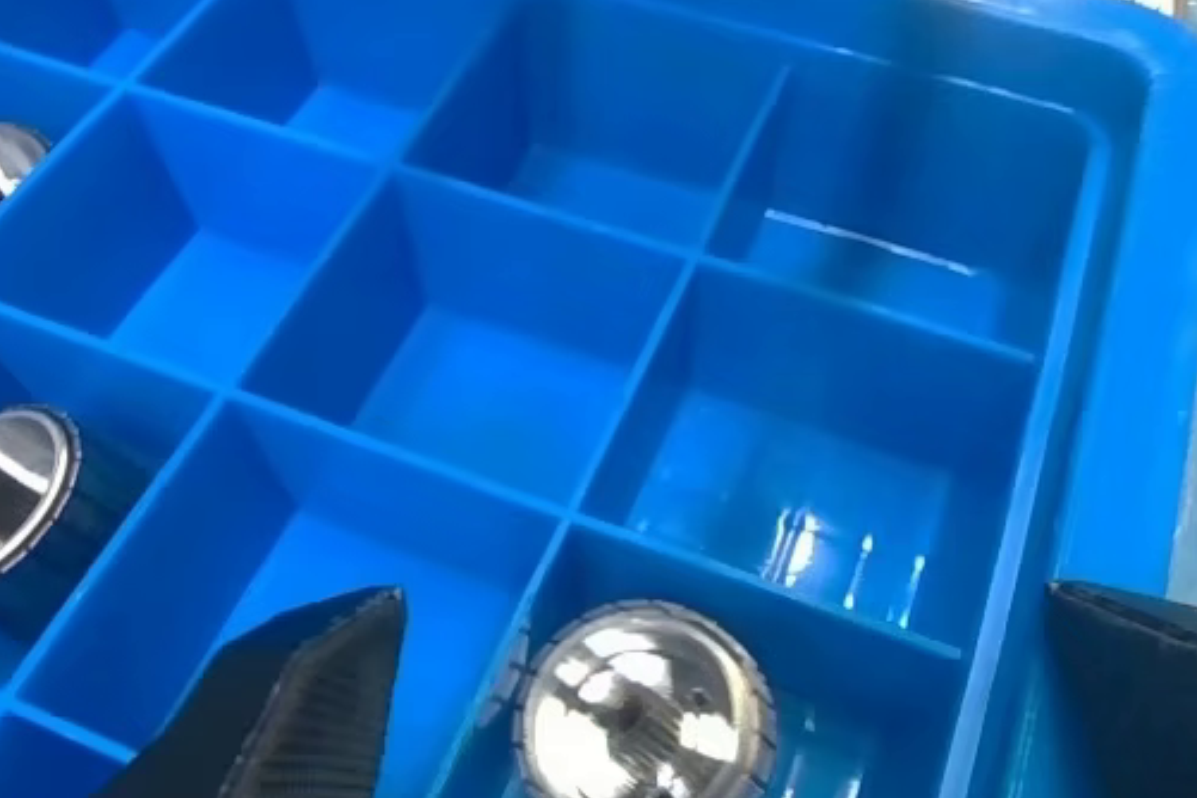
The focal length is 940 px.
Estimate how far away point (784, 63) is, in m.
0.162
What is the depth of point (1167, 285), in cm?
12.2
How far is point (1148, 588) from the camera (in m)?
0.103
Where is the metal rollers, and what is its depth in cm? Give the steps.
Position in the image: (646, 734)
Edges: (527, 684), (769, 781)
Span in pixels = √((769 − 527)² + (781 − 684)²) = 261 px
True span ≈ 3.5 cm
Distance from the camera = focal length × true span ÷ span in pixels = 940 × 3.5 ÷ 261 = 12.6 cm
